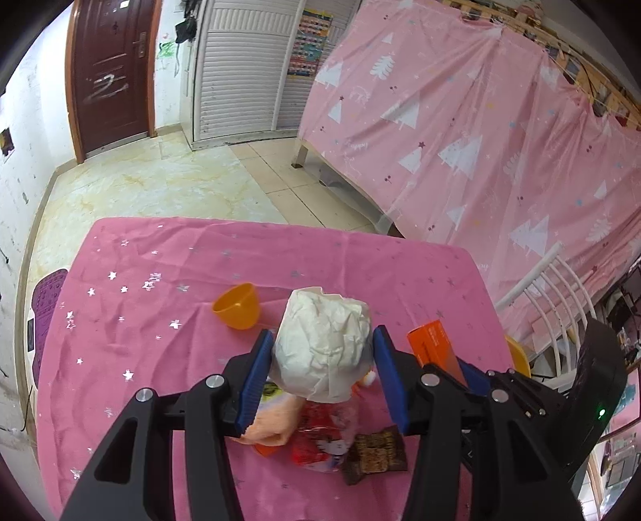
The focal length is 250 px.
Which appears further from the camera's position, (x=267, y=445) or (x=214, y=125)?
(x=214, y=125)

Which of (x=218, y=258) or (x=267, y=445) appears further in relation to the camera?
(x=218, y=258)

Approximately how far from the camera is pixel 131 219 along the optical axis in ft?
0.792

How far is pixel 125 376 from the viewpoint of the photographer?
14.6 cm

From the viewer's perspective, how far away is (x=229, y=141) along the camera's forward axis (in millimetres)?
1809

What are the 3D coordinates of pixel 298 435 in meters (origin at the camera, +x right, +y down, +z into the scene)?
(-0.014, 0.099, 0.126)

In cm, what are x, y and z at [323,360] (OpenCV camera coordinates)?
(0.0, 3.6, 9.7)

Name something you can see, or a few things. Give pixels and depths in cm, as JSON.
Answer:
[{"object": "paper ball", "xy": [325, 345], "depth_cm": 9.9}]

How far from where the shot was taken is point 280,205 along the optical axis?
4.825 ft

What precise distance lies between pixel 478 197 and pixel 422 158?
340mm

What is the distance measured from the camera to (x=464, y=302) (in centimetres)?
29.8

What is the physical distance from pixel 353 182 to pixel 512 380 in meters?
1.397

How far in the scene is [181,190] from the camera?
1.354 metres

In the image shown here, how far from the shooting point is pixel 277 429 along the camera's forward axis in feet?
0.399

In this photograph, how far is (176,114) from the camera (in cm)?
172.0

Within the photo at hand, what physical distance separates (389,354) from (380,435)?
127 mm

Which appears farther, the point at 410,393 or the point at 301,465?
the point at 301,465

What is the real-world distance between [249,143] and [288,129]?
43.5 cm
